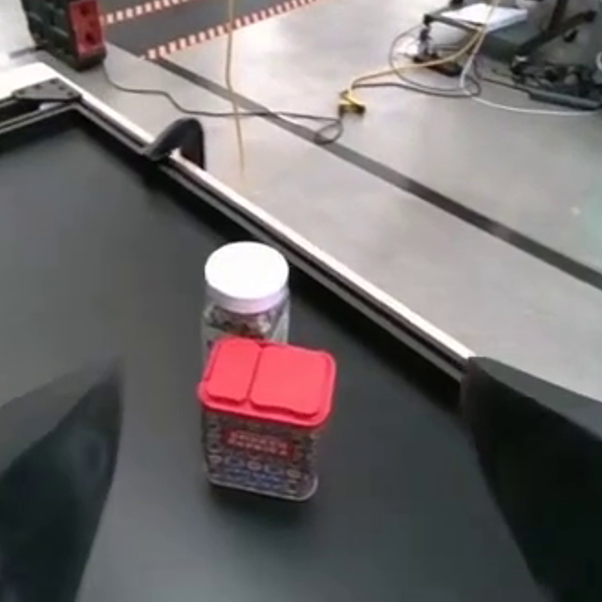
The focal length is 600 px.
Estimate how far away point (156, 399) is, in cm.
40.0
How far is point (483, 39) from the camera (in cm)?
287.9
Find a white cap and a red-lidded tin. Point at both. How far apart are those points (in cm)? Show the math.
White cap: pixel (244, 264), depth ~ 32.8 cm
Red-lidded tin: pixel (268, 381), depth ~ 31.1 cm
Offset across the image ~ 6.3 cm
Depth offset = 32.8 - 31.1 = 1.7 cm
Total distance = sqrt(offset across the image**2 + depth offset**2) = sqrt(6.3**2 + 1.7**2) = 6.5 cm
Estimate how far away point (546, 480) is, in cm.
8.2
